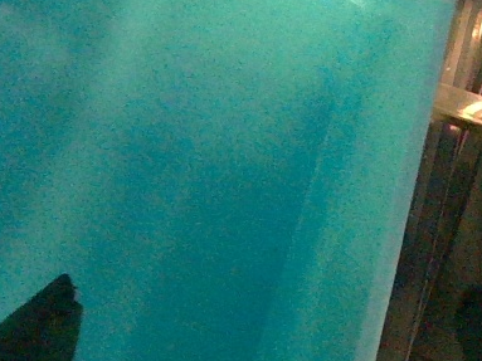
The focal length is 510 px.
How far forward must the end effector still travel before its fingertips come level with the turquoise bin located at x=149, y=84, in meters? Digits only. 0.121
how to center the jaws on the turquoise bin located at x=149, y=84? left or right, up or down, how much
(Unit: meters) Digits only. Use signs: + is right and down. -0.040, 0.000
